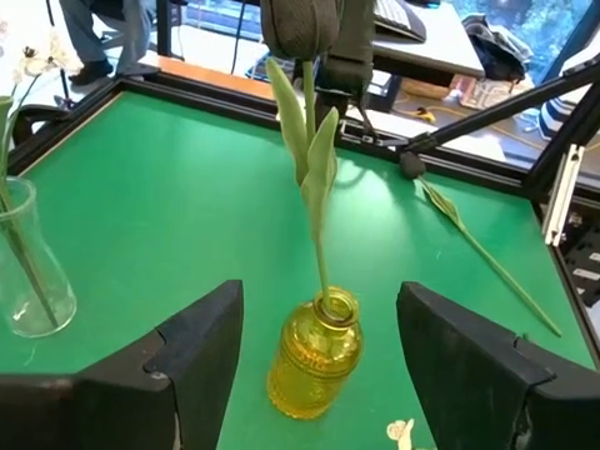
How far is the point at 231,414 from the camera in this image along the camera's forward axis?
0.340m

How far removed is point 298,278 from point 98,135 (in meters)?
0.372

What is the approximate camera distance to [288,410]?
34.4 centimetres

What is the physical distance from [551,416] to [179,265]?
1.392 feet

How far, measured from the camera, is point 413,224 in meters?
0.588

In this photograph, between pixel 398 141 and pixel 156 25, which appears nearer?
pixel 398 141

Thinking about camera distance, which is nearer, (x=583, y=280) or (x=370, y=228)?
(x=370, y=228)

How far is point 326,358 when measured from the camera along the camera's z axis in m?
0.286

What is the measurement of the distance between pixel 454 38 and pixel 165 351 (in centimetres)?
123.6

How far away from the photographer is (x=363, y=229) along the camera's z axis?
0.555 meters

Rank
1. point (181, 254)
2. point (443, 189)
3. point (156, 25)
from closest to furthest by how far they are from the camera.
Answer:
point (181, 254), point (443, 189), point (156, 25)

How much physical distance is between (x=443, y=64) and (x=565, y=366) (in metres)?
1.012

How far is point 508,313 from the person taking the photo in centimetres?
49.8

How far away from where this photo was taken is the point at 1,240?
0.918ft

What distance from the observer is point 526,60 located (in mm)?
3169

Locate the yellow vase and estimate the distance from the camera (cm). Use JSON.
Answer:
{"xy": [316, 356], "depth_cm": 28.6}

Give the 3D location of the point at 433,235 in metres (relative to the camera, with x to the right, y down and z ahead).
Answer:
(0.185, 0.015, 0.578)

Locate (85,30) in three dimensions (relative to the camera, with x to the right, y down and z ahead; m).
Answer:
(-1.228, -1.113, 2.239)
